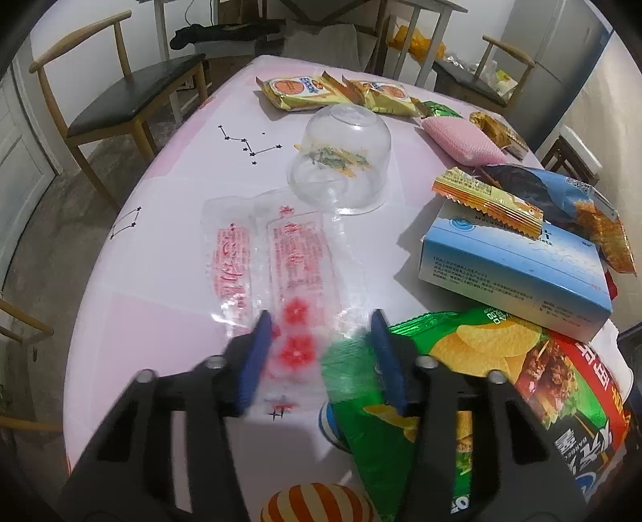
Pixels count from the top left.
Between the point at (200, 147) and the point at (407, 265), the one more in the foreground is the point at (407, 265).
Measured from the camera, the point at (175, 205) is 0.159 m away.
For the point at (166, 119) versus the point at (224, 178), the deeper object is the point at (166, 119).
